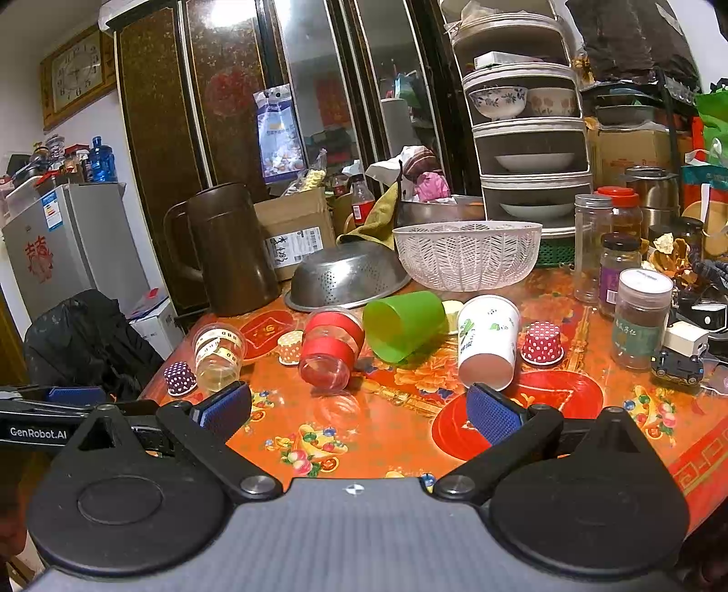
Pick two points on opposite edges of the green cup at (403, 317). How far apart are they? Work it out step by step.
Real size ≈ 6.5 cm
Edges: (398, 295), (412, 352)
Apparent size = √((412 − 398)² + (352 − 295)²) = 59 px
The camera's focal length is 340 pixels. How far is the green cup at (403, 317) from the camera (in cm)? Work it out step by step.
Depth = focal length × real size ÷ apparent size = 340 × 6.5 ÷ 59 = 37.5 cm
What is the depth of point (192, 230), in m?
0.61
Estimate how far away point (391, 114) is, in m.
1.13
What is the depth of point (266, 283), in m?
0.67
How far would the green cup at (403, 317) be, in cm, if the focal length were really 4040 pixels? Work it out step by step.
Depth = focal length × real size ÷ apparent size = 4040 × 6.5 ÷ 59 = 445.1 cm
